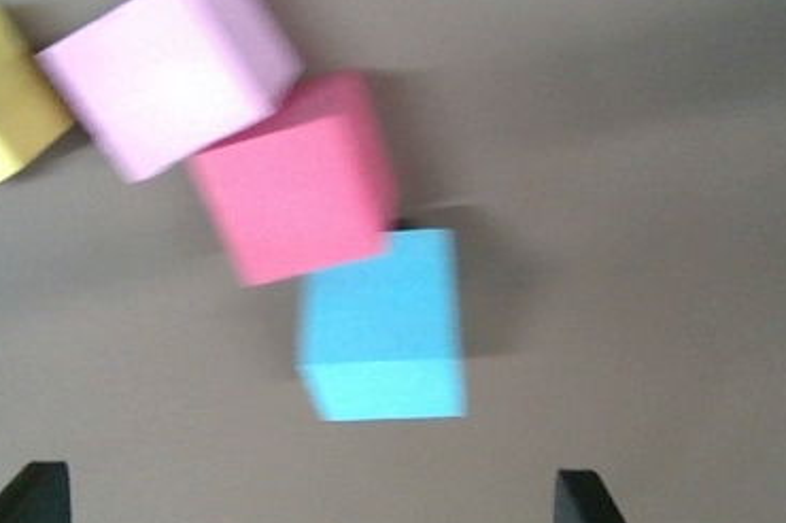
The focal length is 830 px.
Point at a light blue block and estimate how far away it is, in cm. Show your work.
Location: (381, 341)
Edges: (299, 332), (456, 321)
Apparent size = sqrt((456 - 299)^2 + (332 - 321)^2) = 157 px
Real size ≈ 6.4 cm
Distance from the camera = focal length * real size / apparent size = 830 * 6.4 / 157 = 33.8 cm
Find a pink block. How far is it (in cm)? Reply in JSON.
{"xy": [192, 62], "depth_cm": 30.0}
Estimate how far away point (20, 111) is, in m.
0.345
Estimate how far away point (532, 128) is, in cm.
36.2
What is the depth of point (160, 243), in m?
0.402
